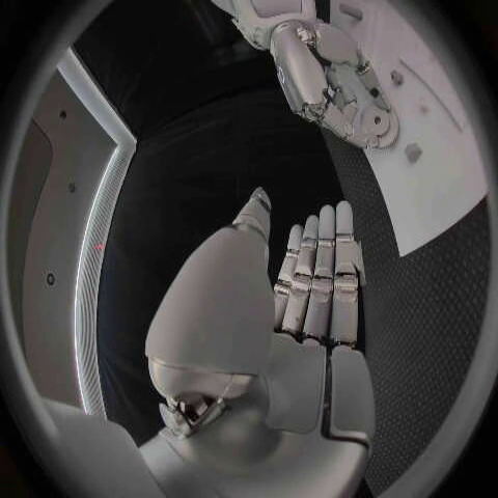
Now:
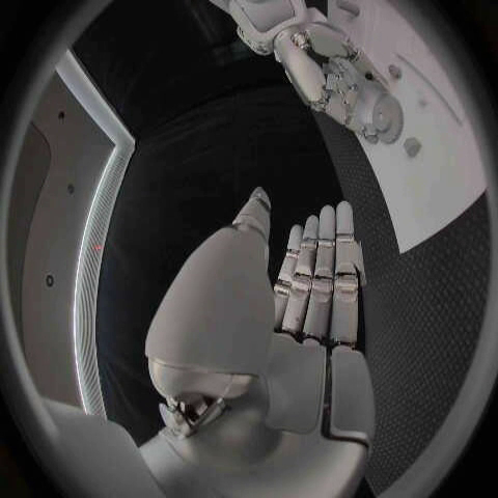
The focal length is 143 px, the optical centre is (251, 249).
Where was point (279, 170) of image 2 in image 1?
[280, 171]
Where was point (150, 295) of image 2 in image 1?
[151, 295]
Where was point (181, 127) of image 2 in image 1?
[182, 127]
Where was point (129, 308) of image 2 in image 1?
[129, 308]
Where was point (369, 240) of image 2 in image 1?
[370, 242]
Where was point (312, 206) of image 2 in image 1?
[312, 207]
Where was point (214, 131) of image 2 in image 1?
[215, 131]
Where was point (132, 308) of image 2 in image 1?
[132, 308]
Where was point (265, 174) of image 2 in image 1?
[265, 175]
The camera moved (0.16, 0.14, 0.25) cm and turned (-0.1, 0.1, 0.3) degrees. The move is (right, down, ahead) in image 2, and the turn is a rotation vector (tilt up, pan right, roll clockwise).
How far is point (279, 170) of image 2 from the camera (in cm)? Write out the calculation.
Same point in image 1: (280, 171)
Lens distortion: too large to triangulate
Estimated depth ≈ 75.4 cm
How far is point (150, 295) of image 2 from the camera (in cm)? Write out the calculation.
Same point in image 1: (151, 295)
Lens distortion: too large to triangulate
Estimated depth ≈ 68.5 cm
